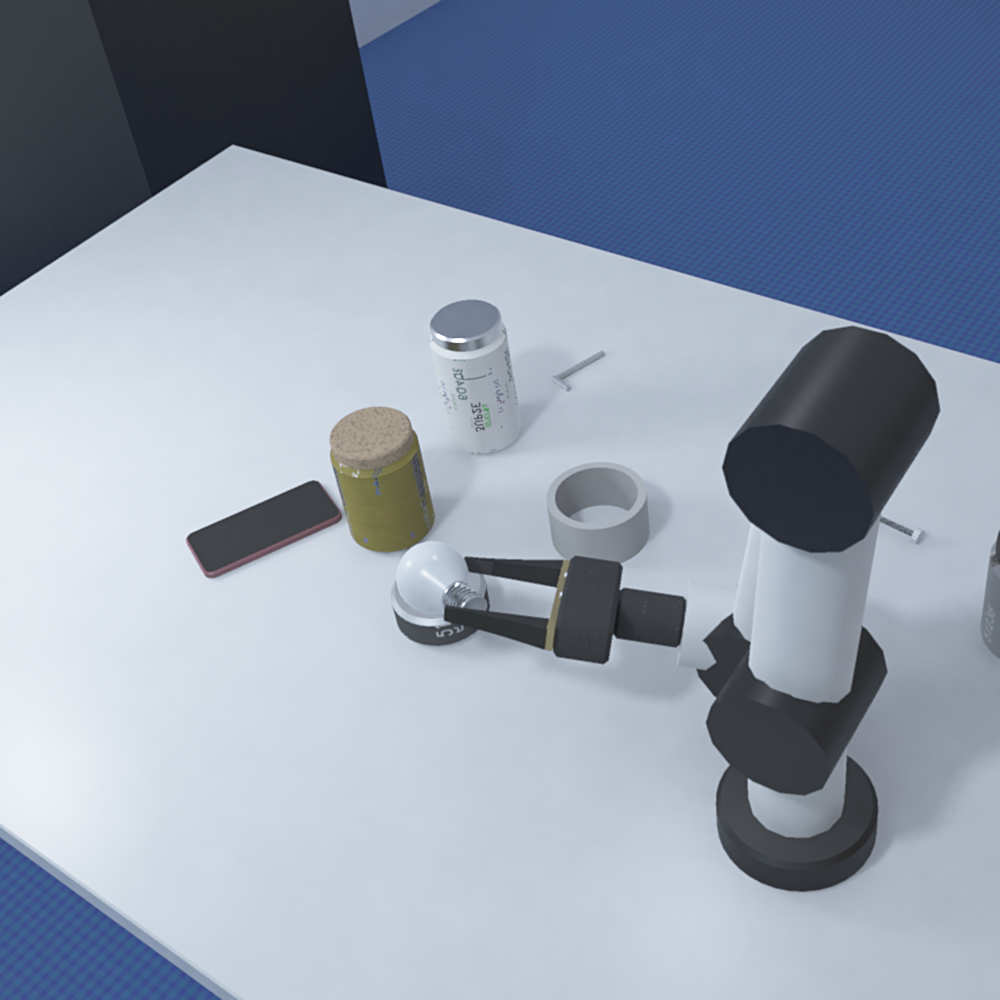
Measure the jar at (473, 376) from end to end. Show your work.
Physical size: about 15.4 cm
Endpoints: (462, 300), (486, 453)
Size in the image = sqrt((486 - 462)^2 + (453 - 300)^2) = 155 px
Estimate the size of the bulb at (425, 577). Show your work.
Physical size: about 5.7 cm
Endpoints: (396, 579), (468, 575)
Size in the image = sqrt((468 - 396)^2 + (579 - 575)^2) = 72 px
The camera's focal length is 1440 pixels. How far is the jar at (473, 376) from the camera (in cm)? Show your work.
Depth = focal length * physical size / size in the image = 1440 * 15.4 / 155 = 143.1 cm
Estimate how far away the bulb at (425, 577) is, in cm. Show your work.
Depth = focal length * physical size / size in the image = 1440 * 5.7 / 72 = 114.0 cm
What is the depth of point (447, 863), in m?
1.096
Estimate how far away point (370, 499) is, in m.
1.310
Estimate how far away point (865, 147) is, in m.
3.375
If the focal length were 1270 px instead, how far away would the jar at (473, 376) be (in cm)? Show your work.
Depth = focal length * physical size / size in the image = 1270 * 15.4 / 155 = 126.2 cm
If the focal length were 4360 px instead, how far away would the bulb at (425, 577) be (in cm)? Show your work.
Depth = focal length * physical size / size in the image = 4360 * 5.7 / 72 = 345.2 cm
